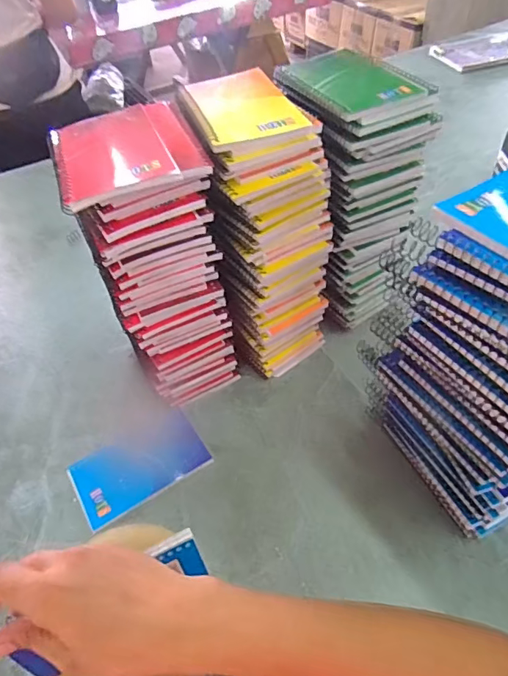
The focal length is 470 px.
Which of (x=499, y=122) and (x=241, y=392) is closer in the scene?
(x=241, y=392)

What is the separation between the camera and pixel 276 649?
0.824 feet

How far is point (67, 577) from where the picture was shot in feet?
0.815

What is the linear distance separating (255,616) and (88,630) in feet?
0.285

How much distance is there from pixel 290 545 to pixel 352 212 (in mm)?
323

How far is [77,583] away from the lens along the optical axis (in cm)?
24.6

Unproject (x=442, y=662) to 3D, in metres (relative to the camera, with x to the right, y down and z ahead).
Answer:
(0.099, 0.172, 0.248)

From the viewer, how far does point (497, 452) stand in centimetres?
33.3

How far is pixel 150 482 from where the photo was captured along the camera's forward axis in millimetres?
473

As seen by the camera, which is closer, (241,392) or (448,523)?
(448,523)

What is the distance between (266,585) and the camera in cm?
40.6

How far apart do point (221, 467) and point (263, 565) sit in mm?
103

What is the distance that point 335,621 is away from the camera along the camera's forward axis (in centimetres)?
25.9

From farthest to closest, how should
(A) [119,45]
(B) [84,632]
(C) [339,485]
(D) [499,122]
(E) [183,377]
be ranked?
1. (A) [119,45]
2. (D) [499,122]
3. (E) [183,377]
4. (C) [339,485]
5. (B) [84,632]

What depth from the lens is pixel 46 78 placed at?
1586 mm

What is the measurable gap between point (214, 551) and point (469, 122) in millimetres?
1050

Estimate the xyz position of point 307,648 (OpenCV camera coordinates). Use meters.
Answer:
(0.029, 0.167, 0.252)

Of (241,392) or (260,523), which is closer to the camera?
(260,523)

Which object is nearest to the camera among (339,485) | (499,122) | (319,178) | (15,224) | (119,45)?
(319,178)

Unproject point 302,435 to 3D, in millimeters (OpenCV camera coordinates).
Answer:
(53, 106, 505)

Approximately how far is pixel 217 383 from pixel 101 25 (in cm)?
214.1

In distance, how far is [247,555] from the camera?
423 millimetres

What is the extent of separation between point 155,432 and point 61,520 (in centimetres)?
12.4
